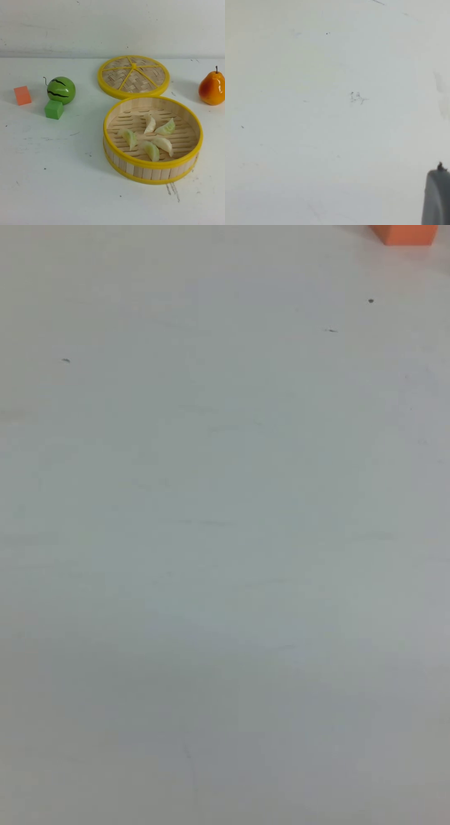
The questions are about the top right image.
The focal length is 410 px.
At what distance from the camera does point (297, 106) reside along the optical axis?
311 mm

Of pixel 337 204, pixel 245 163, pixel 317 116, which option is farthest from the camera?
pixel 317 116

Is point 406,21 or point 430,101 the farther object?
point 406,21

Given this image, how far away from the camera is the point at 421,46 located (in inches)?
14.30

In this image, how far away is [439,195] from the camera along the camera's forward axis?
0.321 ft

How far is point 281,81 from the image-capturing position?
33.2cm

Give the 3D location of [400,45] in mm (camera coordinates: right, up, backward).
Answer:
(56, 59, -365)

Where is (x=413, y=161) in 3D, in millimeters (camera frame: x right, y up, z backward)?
(49, -32, -273)

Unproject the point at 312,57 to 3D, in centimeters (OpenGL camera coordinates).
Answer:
(-2.2, 4.8, -35.5)

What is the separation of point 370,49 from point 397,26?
45 millimetres

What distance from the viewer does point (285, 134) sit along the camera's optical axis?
11.42 inches

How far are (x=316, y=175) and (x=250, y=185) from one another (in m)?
0.04

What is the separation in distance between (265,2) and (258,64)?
0.350 ft

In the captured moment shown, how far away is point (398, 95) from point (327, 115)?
0.06m

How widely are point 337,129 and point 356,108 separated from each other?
0.03m

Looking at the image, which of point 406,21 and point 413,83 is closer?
point 413,83

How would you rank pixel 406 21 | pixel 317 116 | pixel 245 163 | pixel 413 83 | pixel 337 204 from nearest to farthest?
pixel 337 204, pixel 245 163, pixel 317 116, pixel 413 83, pixel 406 21

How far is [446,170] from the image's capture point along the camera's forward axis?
0.27 m

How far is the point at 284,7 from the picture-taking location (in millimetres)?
416

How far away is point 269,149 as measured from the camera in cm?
28.1

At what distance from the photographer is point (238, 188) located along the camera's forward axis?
257 millimetres

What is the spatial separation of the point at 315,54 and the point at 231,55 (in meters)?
0.08
